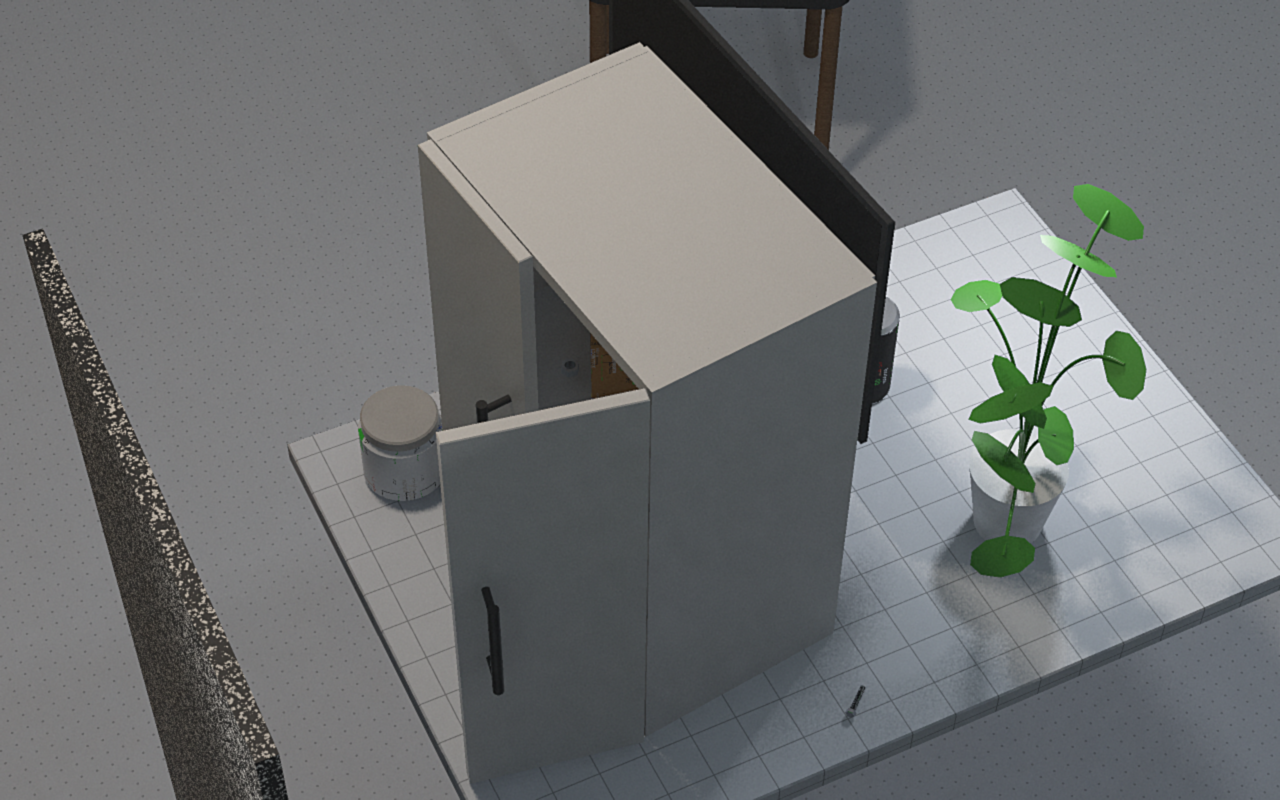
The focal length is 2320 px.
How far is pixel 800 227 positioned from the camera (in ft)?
6.657

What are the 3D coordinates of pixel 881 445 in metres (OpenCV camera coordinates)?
(0.265, 0.050, 2.543)

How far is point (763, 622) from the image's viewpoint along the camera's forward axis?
7.472 feet

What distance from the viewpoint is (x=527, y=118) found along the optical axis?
2118mm

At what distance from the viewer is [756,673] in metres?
2.341

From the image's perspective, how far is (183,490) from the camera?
3.616 m

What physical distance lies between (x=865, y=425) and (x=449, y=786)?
3.889 ft

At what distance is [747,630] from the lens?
2.269 meters

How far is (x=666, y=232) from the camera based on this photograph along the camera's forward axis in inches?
79.67

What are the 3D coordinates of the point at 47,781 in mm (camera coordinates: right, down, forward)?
(-835, 538, 3272)

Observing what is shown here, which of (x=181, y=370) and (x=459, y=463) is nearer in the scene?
(x=459, y=463)

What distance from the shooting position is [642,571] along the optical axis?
2.073m

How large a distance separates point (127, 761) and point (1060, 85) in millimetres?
2085

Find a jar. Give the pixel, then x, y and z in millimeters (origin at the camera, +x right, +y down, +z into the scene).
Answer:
(400, 442), at (-249, 44, 2414)

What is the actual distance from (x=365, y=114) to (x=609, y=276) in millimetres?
2282

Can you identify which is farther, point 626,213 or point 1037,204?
point 1037,204

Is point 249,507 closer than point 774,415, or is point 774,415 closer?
point 774,415

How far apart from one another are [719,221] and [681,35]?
377mm
